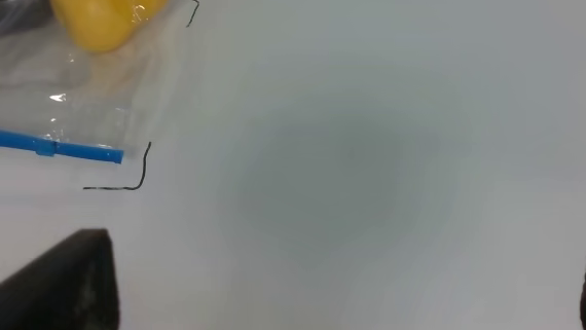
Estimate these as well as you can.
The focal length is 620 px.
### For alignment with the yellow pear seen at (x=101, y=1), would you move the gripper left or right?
left

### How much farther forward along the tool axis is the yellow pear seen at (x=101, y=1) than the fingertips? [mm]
408 mm

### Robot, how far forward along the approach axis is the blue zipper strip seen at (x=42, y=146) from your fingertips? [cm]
28.8 cm

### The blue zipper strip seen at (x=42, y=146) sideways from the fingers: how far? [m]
0.198 m to the left

